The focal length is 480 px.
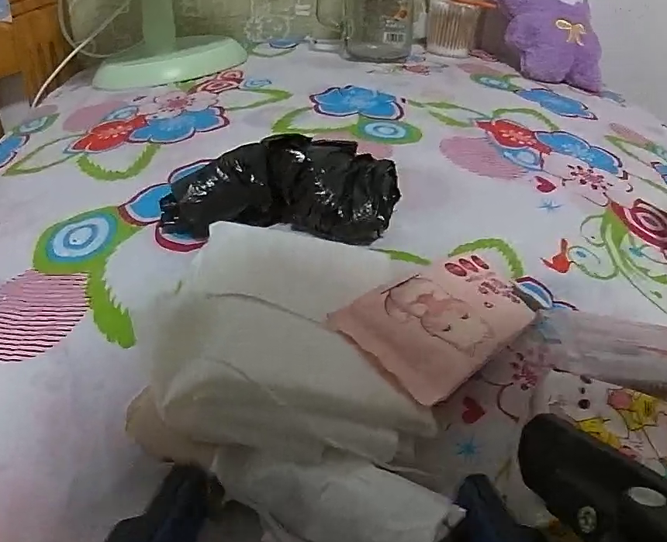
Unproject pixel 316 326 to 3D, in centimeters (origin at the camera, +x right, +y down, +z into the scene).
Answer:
(-0.4, 1.5, 12.6)

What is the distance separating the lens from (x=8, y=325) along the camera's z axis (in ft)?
0.53

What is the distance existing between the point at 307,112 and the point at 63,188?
17.7cm

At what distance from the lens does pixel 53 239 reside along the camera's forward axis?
0.21m

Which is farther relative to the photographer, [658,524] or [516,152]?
[516,152]

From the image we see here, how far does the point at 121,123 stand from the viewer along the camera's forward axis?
0.34 m

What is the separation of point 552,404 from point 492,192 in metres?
0.16

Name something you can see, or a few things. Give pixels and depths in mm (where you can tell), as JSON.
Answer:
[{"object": "purple plush toy", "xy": [550, 17], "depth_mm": 475}, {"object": "crumpled black plastic bag", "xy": [289, 191], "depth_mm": 196}, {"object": "glass mug jar", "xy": [379, 1]}]

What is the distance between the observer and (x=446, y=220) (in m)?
0.23

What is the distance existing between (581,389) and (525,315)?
4.7cm

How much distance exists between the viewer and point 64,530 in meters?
0.10

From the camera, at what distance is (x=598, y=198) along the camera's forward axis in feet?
0.86

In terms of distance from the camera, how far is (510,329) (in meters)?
0.15

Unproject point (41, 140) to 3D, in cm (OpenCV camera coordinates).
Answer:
(-23.2, -11.5, 32.5)

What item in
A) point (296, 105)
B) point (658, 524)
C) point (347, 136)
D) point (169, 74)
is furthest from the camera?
point (169, 74)

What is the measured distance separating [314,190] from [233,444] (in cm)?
11.9

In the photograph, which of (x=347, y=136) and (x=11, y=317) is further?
(x=347, y=136)

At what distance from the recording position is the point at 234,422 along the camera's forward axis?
101 millimetres
